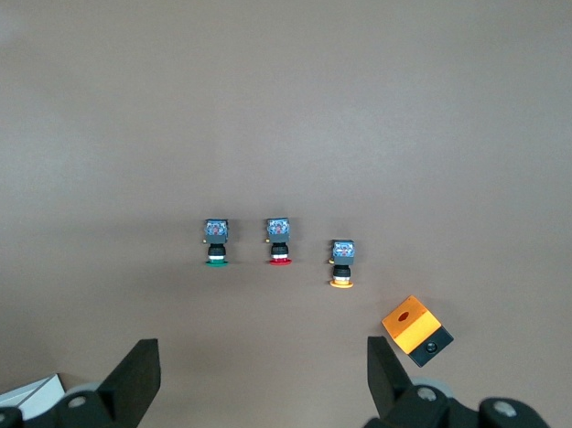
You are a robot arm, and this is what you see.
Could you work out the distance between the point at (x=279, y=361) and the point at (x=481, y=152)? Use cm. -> 50.7 centimeters
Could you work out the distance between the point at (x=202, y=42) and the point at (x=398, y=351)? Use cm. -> 63.2 centimeters
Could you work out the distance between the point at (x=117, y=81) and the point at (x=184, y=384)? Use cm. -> 54.5 centimeters
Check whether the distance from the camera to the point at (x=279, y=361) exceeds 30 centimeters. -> yes
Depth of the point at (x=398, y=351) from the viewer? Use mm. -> 635 millimeters
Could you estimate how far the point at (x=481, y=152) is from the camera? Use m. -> 0.592 meters
